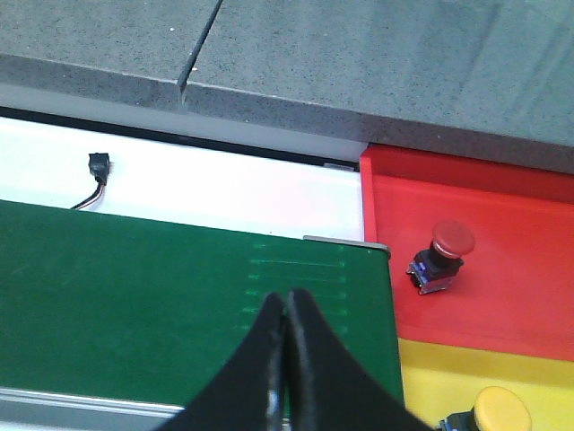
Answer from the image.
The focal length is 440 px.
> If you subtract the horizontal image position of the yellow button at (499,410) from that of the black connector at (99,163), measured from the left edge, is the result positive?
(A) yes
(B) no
B
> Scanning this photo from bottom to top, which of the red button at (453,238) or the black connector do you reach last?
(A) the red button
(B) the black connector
B
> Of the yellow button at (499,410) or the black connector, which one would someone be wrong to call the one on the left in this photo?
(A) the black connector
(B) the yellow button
B
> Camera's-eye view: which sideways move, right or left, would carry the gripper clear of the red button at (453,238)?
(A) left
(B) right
A
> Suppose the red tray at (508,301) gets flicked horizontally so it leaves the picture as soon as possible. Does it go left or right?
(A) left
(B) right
B
